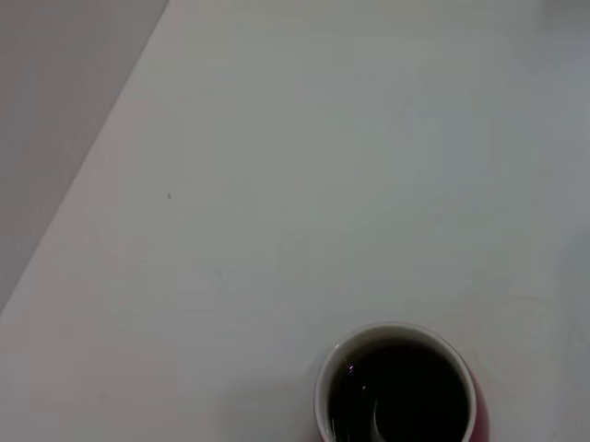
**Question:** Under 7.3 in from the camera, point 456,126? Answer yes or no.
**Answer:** No

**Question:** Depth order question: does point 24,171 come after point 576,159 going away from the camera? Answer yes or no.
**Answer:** Yes

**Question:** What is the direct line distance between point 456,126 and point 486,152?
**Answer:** 1.4 in

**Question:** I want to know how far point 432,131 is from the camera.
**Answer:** 18.1 in

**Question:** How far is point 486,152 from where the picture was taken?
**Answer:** 17.2 in

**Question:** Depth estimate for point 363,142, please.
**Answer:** 18.7 in

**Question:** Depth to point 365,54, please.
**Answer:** 20.6 in

